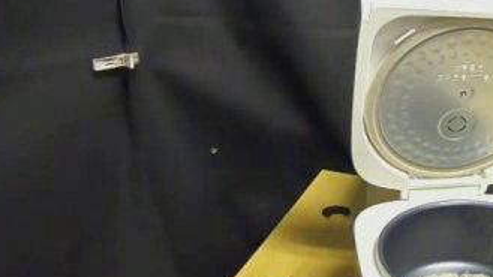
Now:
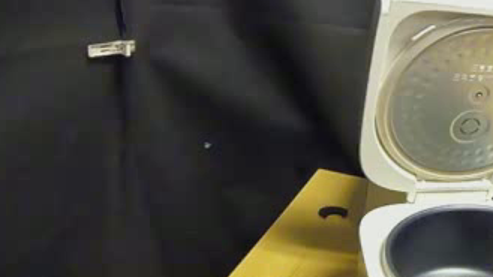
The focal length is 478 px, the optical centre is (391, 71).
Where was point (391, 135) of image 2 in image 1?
[381, 135]
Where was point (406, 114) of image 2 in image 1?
[394, 115]
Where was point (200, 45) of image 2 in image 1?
[201, 54]
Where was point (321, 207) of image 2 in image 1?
[324, 207]
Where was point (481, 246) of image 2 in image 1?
[475, 240]
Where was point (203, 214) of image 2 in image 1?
[212, 218]
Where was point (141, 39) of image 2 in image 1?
[144, 51]
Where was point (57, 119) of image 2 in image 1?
[66, 130]
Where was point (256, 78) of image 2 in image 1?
[258, 84]
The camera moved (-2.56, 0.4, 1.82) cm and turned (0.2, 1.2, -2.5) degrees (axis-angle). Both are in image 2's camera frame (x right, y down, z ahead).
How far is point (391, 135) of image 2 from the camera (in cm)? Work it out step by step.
Match in image 1: (381, 135)
Lens distortion: too large to triangulate
Depth ≈ 49.6 cm
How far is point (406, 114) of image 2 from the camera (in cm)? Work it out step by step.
Match in image 1: (394, 115)
Lens distortion: too large to triangulate
Depth ≈ 48.9 cm
